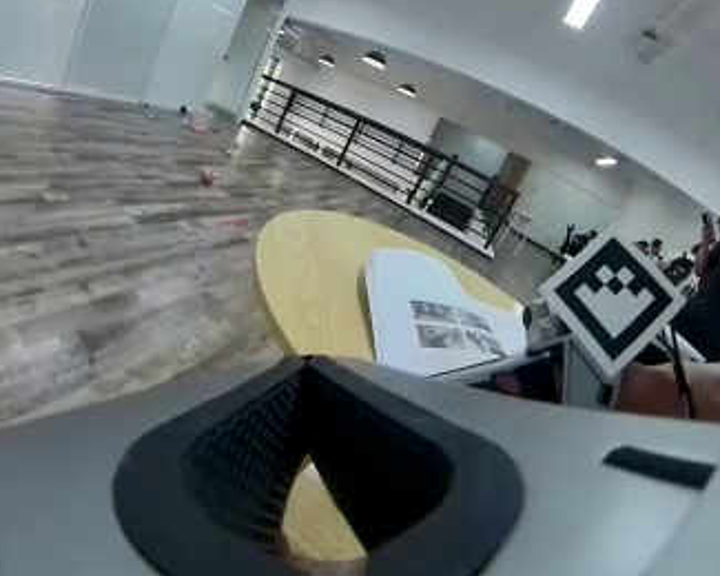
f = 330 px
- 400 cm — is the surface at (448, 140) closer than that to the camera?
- no
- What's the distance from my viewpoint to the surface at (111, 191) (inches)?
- approx. 59.0 in
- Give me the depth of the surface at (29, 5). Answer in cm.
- approx. 138.2 cm
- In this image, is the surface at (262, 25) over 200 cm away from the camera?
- yes
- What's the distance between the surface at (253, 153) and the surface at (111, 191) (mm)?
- approx. 2404 mm
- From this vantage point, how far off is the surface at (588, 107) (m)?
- approx. 3.702 m
